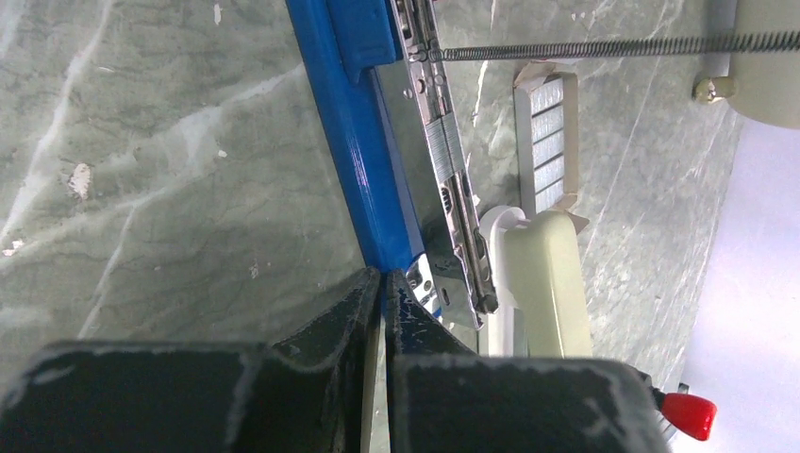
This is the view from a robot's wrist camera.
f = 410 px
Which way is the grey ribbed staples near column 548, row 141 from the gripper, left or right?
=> Right
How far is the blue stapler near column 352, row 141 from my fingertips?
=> 50mm
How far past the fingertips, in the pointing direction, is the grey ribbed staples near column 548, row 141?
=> 89mm
